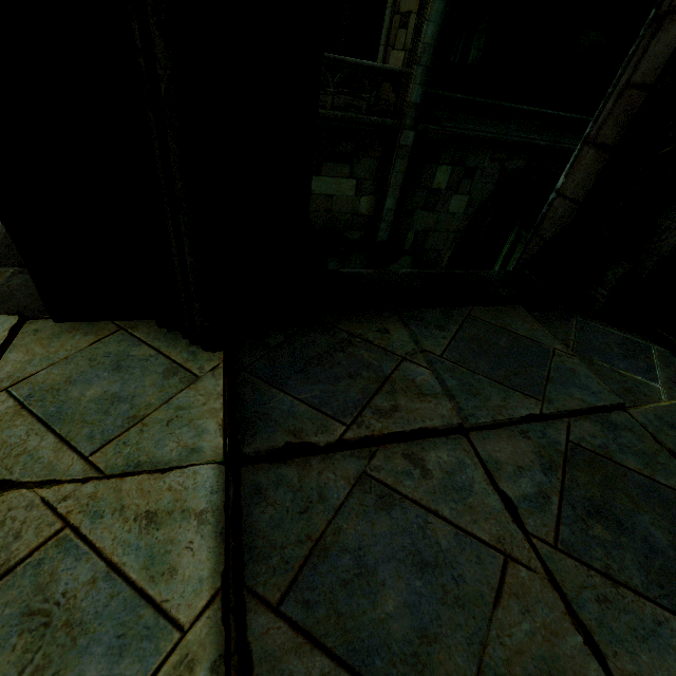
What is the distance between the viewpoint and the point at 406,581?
1.06 meters

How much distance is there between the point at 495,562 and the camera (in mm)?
1137

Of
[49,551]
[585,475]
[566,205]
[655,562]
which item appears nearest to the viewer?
[49,551]

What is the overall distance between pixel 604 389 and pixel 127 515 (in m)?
2.27

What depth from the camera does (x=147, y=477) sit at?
110cm

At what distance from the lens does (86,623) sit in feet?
2.69

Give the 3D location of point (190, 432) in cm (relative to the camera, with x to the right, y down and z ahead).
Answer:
(-55, 36, 127)

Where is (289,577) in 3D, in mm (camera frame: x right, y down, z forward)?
(-145, 722, 1020)

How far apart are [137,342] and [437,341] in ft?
5.11

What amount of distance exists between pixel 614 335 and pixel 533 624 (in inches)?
85.2

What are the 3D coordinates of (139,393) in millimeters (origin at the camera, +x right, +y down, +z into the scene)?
(-801, 224, 1367)

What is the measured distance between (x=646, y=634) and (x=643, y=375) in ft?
5.20

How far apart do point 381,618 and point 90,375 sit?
4.56 feet

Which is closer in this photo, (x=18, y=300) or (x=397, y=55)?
(x=18, y=300)

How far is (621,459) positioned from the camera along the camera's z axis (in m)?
1.54

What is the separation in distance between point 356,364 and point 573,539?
1.08 metres

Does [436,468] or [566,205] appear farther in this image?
[566,205]

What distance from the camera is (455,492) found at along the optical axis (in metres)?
1.30

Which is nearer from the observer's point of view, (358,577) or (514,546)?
(358,577)

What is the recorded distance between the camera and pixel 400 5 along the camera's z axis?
952cm

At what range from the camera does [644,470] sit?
1.52m

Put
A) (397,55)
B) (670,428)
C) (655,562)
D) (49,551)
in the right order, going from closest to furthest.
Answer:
(49,551) < (655,562) < (670,428) < (397,55)

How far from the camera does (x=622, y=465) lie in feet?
4.99
